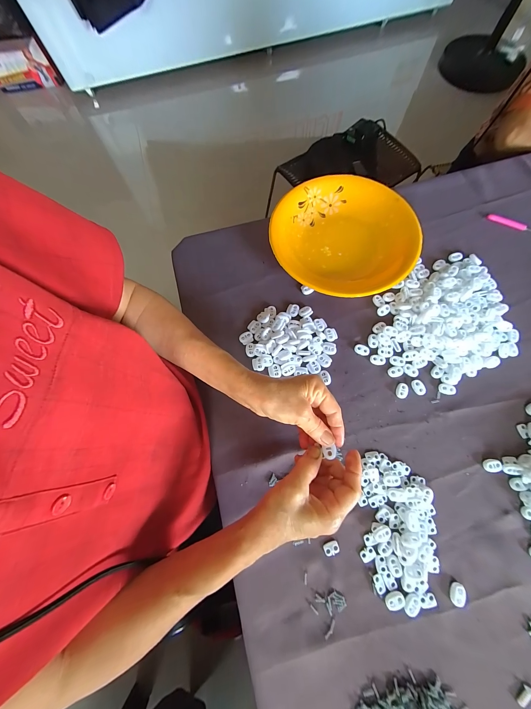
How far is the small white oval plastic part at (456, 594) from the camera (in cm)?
28.2
